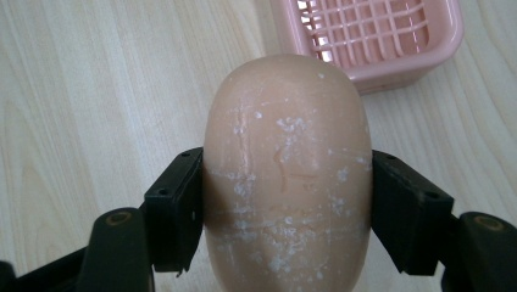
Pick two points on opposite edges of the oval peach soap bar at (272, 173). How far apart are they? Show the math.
Physical size ~ 5.1 cm
Opposite edges: (204, 173), (371, 173)
Size in the image = 371 - 204 = 167 px
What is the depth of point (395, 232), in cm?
7.4
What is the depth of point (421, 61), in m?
0.122
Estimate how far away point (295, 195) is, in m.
0.069
